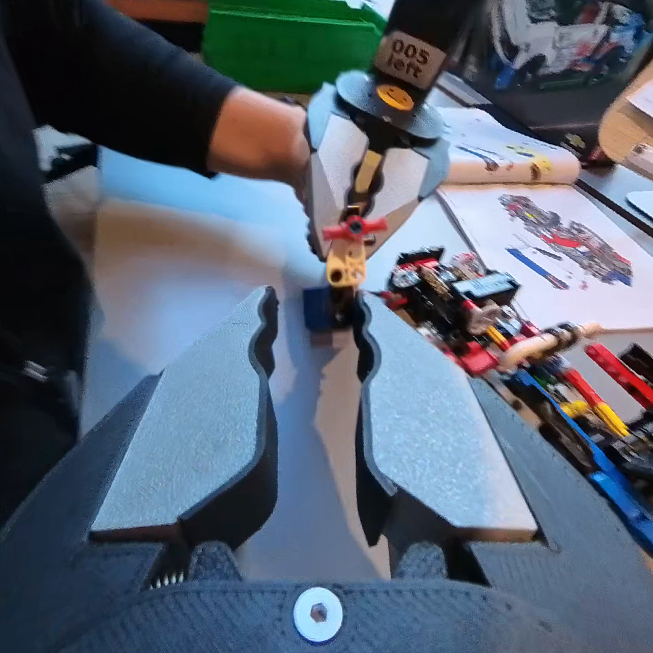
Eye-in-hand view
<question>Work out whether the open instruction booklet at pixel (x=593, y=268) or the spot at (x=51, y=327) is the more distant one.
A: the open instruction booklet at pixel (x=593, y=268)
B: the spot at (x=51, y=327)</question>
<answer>A: the open instruction booklet at pixel (x=593, y=268)</answer>
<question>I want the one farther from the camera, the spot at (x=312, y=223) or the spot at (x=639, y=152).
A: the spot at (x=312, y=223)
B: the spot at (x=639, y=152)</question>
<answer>B: the spot at (x=639, y=152)</answer>
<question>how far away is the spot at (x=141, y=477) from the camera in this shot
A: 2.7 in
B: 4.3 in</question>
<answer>A: 2.7 in</answer>
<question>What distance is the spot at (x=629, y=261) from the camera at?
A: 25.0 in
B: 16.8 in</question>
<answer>B: 16.8 in</answer>
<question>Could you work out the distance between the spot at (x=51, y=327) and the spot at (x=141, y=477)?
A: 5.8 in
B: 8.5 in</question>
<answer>B: 8.5 in</answer>
